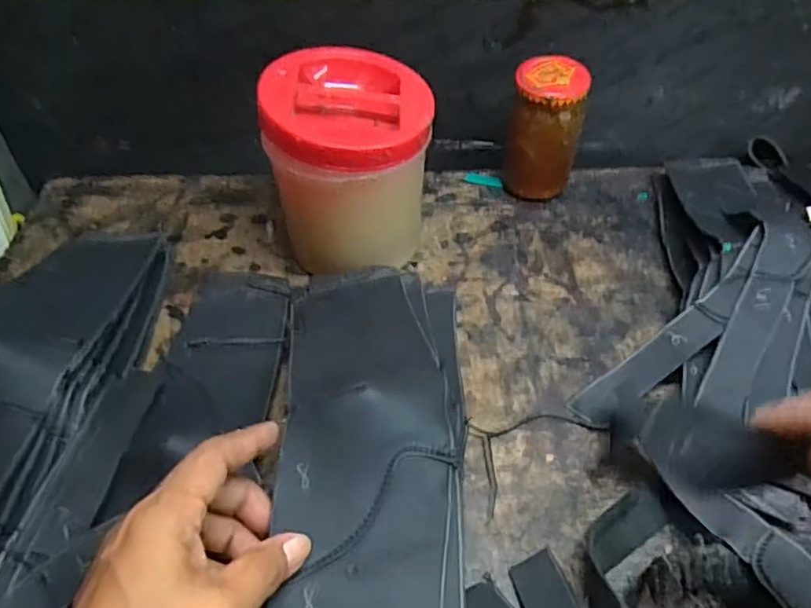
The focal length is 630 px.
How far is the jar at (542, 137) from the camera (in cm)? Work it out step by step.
Opposite edges: (556, 55), (537, 201)
Real size ≈ 12.9 cm
Apparent size = sqrt((556 - 537)^2 + (201 - 55)^2) = 147 px
Depth = focal length * real size / apparent size = 630 * 12.9 / 147 = 55.3 cm
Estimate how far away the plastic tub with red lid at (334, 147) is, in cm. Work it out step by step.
Opposite edges: (345, 46), (345, 272)
Real size ≈ 17.4 cm
Apparent size = 272 - 46 = 226 px
Depth = focal length * real size / apparent size = 630 * 17.4 / 226 = 48.5 cm
